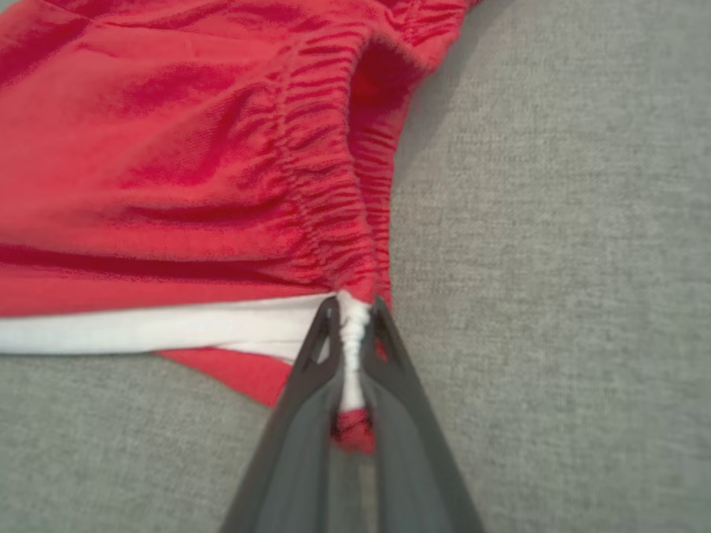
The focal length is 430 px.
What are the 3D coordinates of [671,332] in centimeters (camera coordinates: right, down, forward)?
(6.5, 1.4, 8.9)

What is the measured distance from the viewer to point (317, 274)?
0.107 meters

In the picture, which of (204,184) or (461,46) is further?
(461,46)

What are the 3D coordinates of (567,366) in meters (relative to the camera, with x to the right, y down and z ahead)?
(0.044, 0.021, 0.090)

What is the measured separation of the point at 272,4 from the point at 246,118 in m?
0.060

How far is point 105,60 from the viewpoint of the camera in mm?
162

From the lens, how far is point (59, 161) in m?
0.144

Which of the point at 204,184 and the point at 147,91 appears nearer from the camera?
the point at 204,184

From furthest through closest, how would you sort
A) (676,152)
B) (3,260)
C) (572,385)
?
(3,260) > (676,152) > (572,385)

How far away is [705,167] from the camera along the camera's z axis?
0.347 feet

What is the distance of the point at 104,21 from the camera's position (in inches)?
6.93

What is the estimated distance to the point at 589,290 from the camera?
96 millimetres

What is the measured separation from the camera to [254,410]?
97 millimetres

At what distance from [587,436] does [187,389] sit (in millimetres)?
89

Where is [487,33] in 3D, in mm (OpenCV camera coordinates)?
(45, -79, 145)

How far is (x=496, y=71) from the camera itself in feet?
0.442

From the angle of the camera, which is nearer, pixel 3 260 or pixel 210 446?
pixel 210 446

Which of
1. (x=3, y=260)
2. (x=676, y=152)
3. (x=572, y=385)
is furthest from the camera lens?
(x=3, y=260)

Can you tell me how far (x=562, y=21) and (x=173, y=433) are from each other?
0.170 meters

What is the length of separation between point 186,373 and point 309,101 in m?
0.075

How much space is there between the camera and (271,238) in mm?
112

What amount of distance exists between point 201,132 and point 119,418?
82 millimetres

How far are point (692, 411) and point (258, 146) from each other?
115mm
